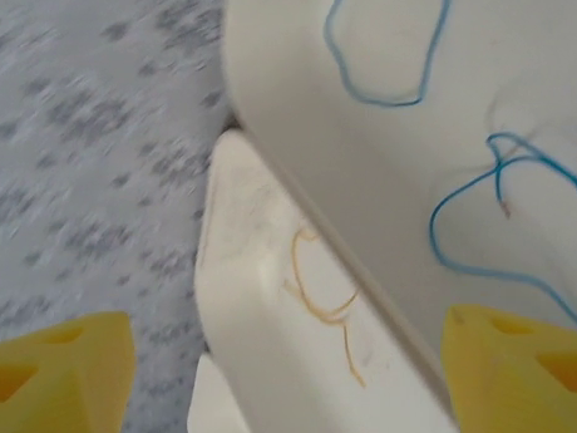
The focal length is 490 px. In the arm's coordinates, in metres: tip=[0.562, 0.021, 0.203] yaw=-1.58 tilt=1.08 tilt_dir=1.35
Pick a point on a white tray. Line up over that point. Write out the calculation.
White tray: at (537, 52)
Spot straight below the gripper: right of the picture
Error right in the picture ≈ -0.064 m
Error up in the picture ≈ 0.041 m
Picture right, in the arm's axes = (cos(yaw), sin(yaw)) = (cos(-1.58), sin(-1.58)) = (-0.009, -1.000)
Picture up, in the arm's axes = (-sin(yaw), cos(yaw)) = (1.000, -0.009)
Move = error right × picture right + error up × picture up = -0.064 × (-0.009, -1.000) + 0.041 × (1.000, -0.009) = (0.042, 0.064) m
Goal = tip + move = (0.562, 0.021) + (0.042, 0.064) = (0.604, 0.085) m
Distance to move = √(0.042² + 0.064²) = 0.077 m
Lined up to begin with (within 0.02 m)? 0.077 ≥ 0.02, so no
